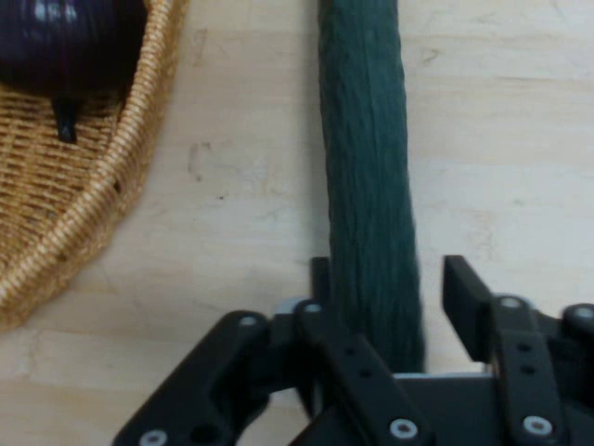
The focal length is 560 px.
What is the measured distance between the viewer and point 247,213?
0.910ft

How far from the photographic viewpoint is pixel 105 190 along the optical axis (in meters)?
0.210

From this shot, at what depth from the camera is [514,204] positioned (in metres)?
0.268

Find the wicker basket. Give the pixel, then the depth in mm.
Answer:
[83, 214], 206 mm

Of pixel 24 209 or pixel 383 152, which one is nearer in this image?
pixel 383 152

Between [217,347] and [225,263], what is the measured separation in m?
0.140

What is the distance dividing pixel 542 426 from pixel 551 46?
0.826ft

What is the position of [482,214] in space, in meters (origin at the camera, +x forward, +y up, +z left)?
(0.267, 0.004, -0.087)

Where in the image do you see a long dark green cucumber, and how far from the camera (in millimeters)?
[367,139], 209 millimeters

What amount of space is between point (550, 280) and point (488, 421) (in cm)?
17.1

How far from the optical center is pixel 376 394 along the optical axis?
10.3cm

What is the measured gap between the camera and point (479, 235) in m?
0.264

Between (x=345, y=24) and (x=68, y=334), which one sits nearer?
(x=345, y=24)

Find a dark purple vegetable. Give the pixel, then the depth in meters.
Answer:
(56, 37), 0.229 meters

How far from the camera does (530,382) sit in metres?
0.104

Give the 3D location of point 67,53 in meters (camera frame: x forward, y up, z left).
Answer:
(0.232, 0.069, 0.094)

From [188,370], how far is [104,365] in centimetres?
15.5

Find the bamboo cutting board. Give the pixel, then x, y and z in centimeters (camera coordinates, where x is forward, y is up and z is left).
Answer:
[241,214], at (27.7, 0.4, 2.8)

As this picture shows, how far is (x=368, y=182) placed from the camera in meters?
0.204

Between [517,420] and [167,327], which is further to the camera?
[167,327]

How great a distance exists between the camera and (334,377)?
0.111m
